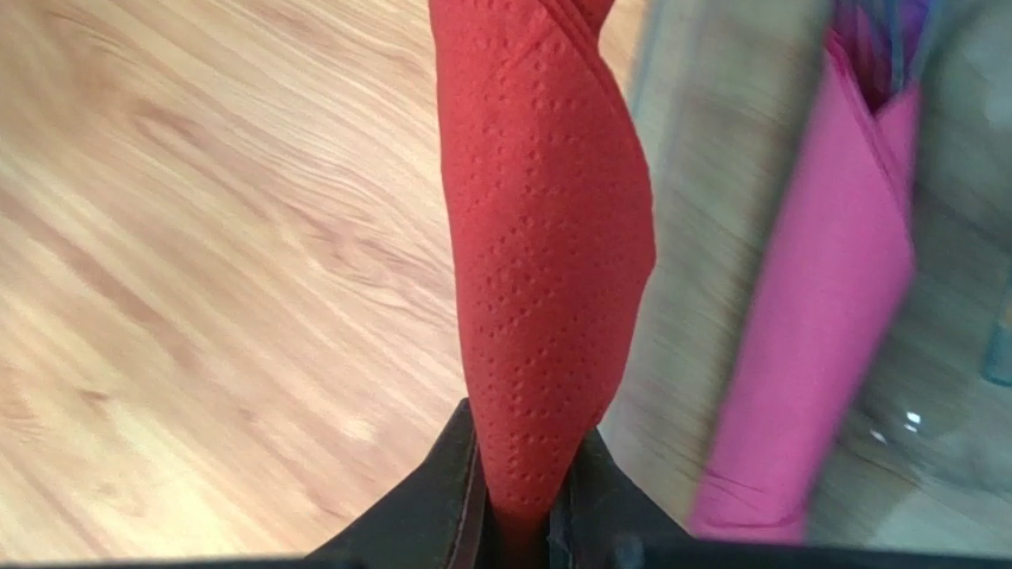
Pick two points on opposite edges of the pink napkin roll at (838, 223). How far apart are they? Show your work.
Real size ≈ 4.2 cm
Edge pixels: (781, 209), (911, 241)
Size in the image = sqrt((911 - 781)^2 + (241 - 209)^2) = 134 px
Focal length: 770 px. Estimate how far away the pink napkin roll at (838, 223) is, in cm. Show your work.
Distance = focal length * real size / size in the image = 770 * 4.2 / 134 = 24.1 cm
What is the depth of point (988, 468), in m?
0.269
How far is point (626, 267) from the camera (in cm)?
8.3
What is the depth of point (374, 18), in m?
0.345
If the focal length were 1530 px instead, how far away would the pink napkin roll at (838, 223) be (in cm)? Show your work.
Distance = focal length * real size / size in the image = 1530 * 4.2 / 134 = 48.0 cm
